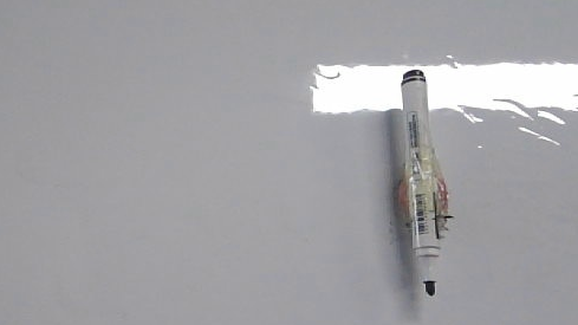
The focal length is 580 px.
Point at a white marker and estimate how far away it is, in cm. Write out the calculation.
Location: (422, 196)
Edges: (401, 86), (436, 262)
Size in the image = sqrt((436 - 401)^2 + (262 - 86)^2) = 179 px
Real size: about 11.2 cm
Depth = focal length * real size / size in the image = 580 * 11.2 / 179 = 36.3 cm
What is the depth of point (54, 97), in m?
0.381
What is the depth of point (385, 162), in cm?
36.8
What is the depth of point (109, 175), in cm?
36.4
